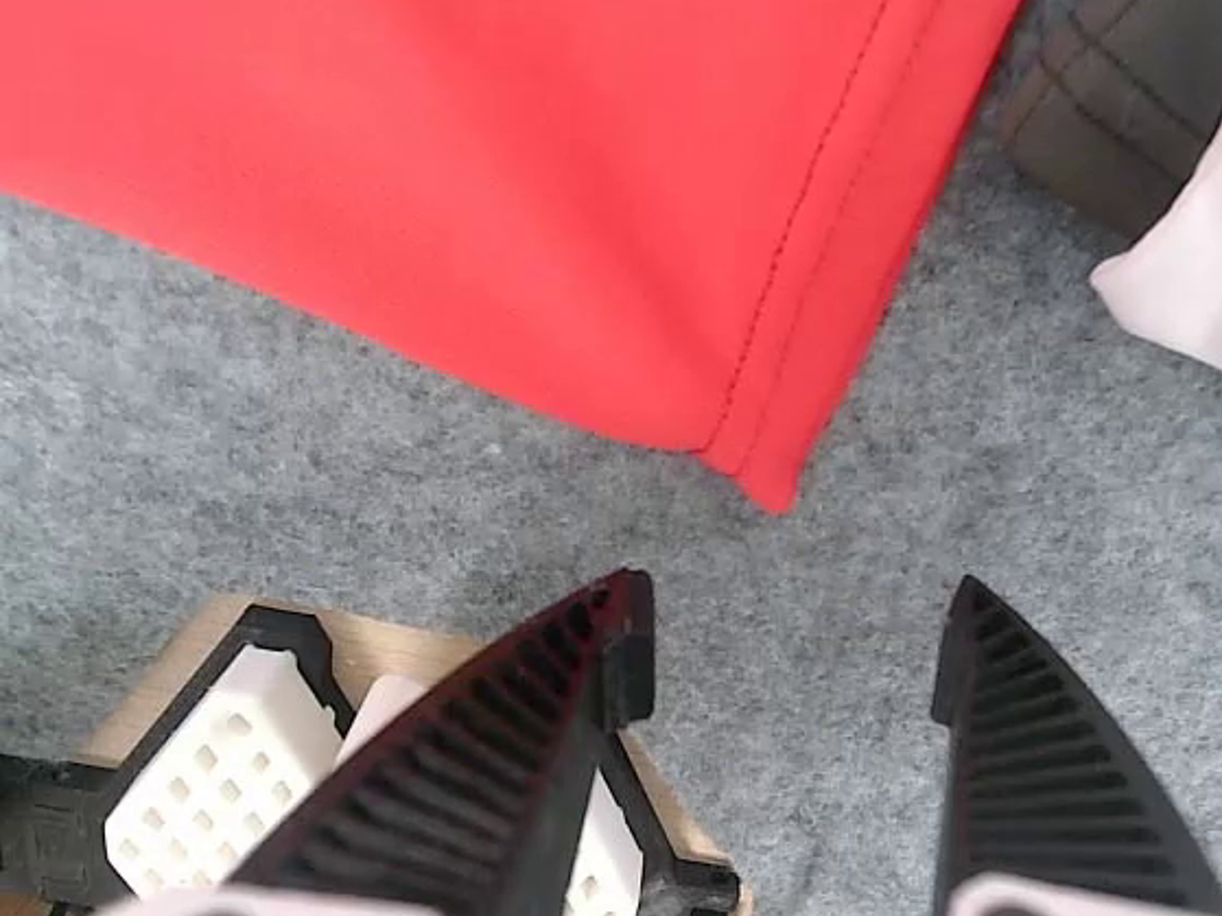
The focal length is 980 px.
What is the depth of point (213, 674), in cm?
19.6
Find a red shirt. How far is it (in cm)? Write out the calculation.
Location: (547, 156)
Opposite edges: (64, 213), (927, 213)
Apparent span = 927 - 64 = 863 px
Physical span ≈ 13.8 cm
Distance from the camera = focal length * physical span / apparent span = 980 * 13.8 / 863 = 15.7 cm
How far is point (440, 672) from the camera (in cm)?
20.6
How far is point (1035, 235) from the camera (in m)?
0.160
